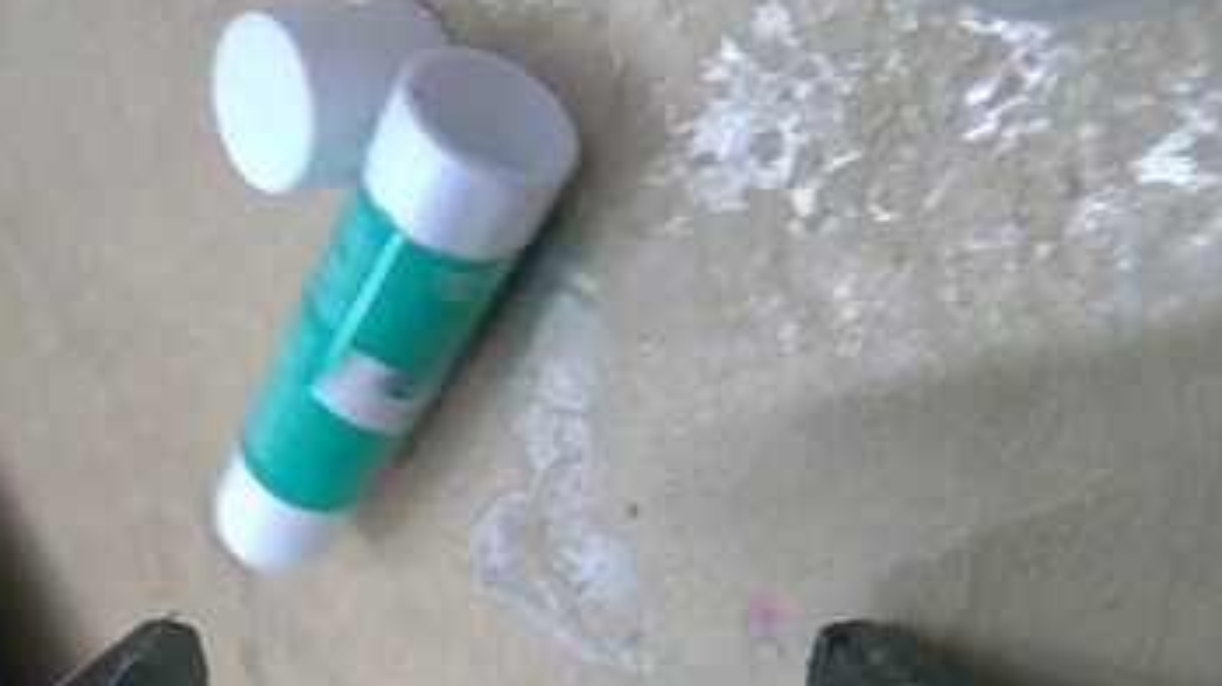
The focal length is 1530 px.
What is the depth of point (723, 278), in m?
0.152
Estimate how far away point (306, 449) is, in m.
0.183
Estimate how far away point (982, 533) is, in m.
0.138
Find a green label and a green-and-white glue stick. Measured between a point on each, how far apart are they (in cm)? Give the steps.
Green label: pixel (390, 313), depth: about 16.4 cm
Green-and-white glue stick: pixel (470, 155), depth: about 15.2 cm
Gap in the image plane: about 1.7 cm
Depth gap = 16.4 - 15.2 = 1.2 cm
Straight-line distance = sqrt(gap in the image plane^2 + depth gap^2) = sqrt(1.7^2 + 1.2^2) = 2.1 cm
